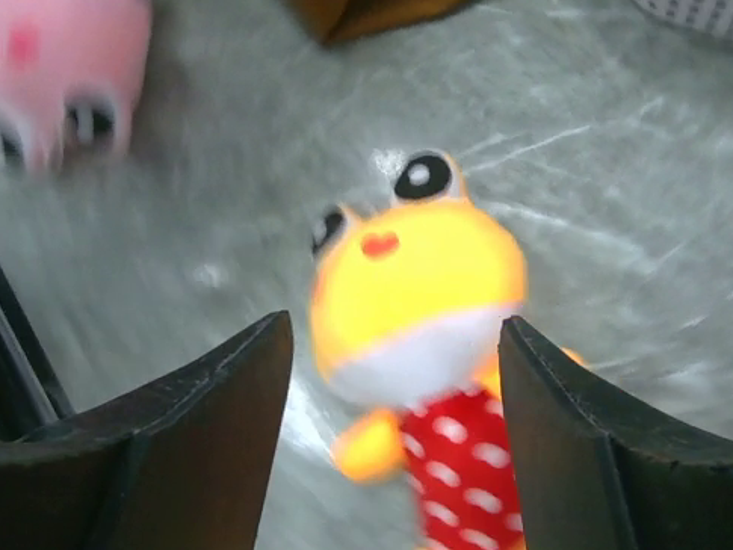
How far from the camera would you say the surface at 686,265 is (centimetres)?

30.4

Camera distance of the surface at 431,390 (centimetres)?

25.1

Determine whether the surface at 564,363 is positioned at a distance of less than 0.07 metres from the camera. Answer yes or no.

No

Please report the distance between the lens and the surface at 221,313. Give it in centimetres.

34.8

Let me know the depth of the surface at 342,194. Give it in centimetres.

34.8

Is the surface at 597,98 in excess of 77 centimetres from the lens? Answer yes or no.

No

